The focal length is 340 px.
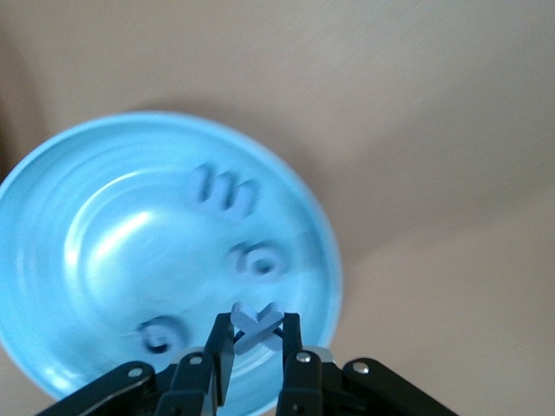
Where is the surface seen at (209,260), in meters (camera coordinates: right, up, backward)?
(-0.043, -0.032, -0.208)

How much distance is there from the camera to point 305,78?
18.6cm

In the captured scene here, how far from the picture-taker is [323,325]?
19.8 cm

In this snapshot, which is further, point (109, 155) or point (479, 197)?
point (479, 197)

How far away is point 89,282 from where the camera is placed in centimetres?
21.1

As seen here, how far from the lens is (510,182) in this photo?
0.672ft

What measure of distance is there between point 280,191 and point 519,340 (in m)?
0.205

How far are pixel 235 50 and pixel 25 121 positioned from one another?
0.126 metres

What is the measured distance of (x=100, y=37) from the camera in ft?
0.583

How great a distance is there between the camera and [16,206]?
0.592 feet

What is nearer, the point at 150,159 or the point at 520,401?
the point at 150,159

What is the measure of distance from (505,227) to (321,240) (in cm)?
12.4

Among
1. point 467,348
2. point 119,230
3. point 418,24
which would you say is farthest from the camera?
point 467,348

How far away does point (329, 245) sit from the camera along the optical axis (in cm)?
18.2

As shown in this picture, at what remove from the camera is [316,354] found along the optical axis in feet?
0.425

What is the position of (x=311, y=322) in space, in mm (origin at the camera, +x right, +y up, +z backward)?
(20, -69, -203)

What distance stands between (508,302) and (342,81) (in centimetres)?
18.7
